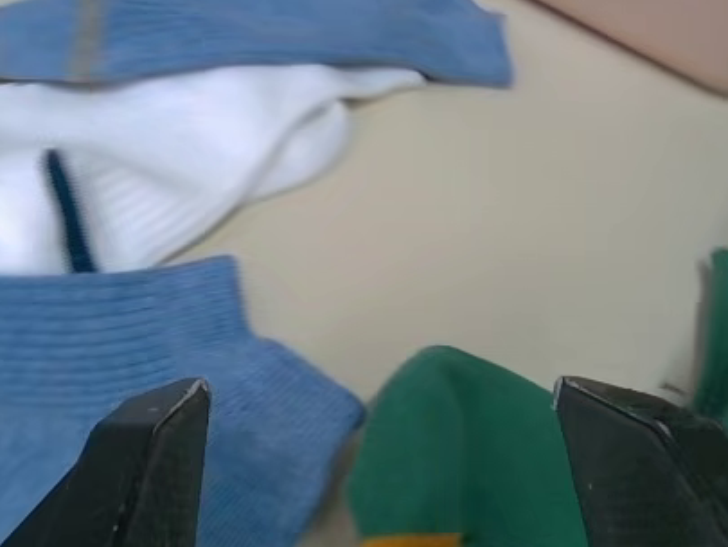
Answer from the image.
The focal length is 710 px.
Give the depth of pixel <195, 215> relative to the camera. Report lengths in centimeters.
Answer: roughly 19.9 cm
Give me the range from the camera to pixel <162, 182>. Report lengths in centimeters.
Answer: roughly 20.1 cm
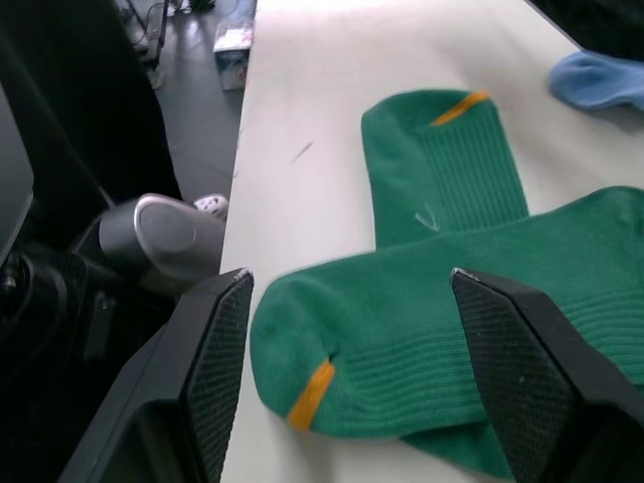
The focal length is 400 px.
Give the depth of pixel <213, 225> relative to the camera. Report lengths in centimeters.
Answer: roughly 41.1 cm
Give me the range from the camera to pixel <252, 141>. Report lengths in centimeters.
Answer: roughly 24.5 cm
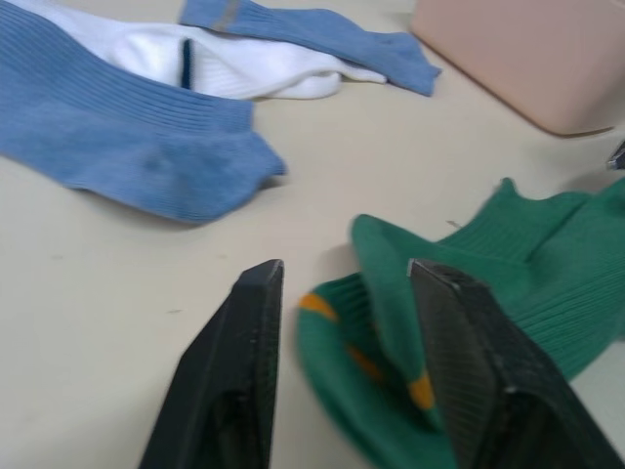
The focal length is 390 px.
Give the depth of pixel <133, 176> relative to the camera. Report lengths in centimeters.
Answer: roughly 15.0 cm
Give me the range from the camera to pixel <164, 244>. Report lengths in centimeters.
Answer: roughly 14.2 cm
